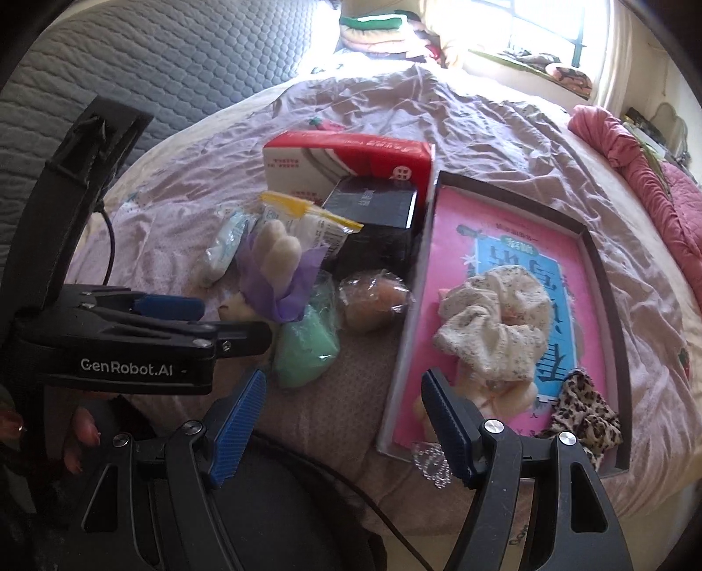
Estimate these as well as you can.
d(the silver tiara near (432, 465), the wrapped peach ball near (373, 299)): 106 millimeters
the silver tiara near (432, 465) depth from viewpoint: 116 millimeters
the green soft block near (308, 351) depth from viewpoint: 163 millimeters
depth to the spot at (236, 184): 341 millimeters
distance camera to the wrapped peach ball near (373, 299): 173 millimeters
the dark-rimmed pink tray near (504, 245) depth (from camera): 256 millimeters
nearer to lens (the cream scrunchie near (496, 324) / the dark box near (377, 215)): The cream scrunchie
